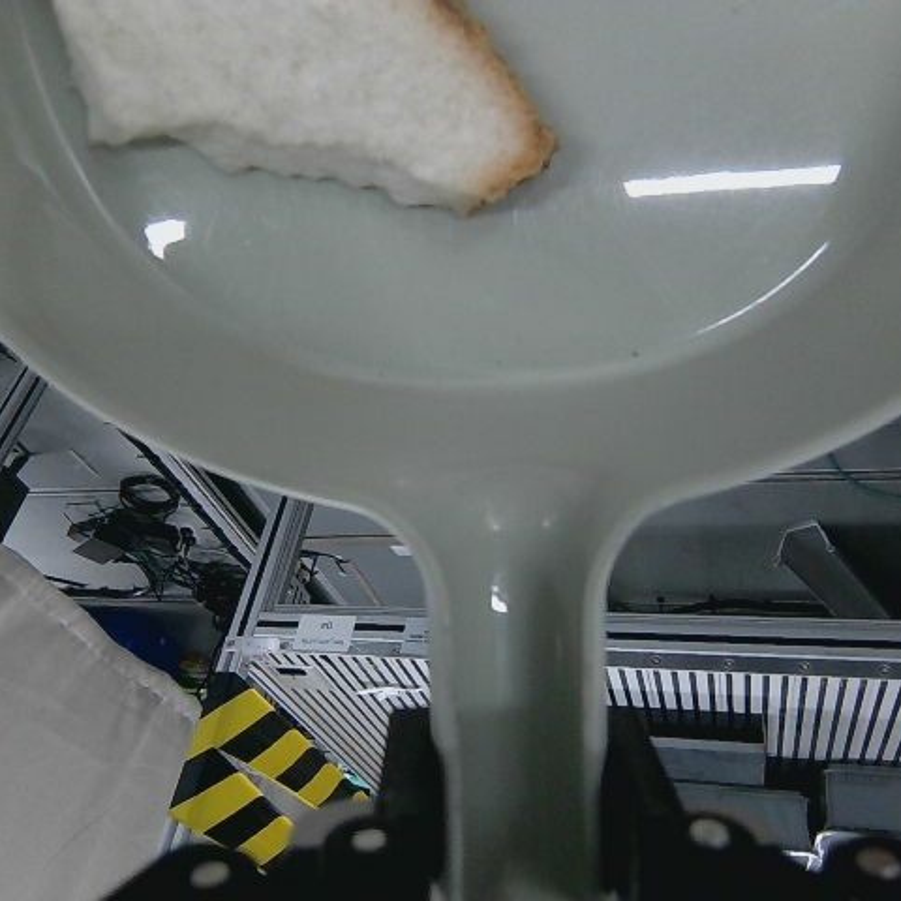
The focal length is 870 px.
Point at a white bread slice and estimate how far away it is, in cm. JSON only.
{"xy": [393, 94], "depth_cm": 18.1}
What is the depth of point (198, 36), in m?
0.17
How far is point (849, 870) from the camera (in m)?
0.10
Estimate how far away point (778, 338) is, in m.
0.18
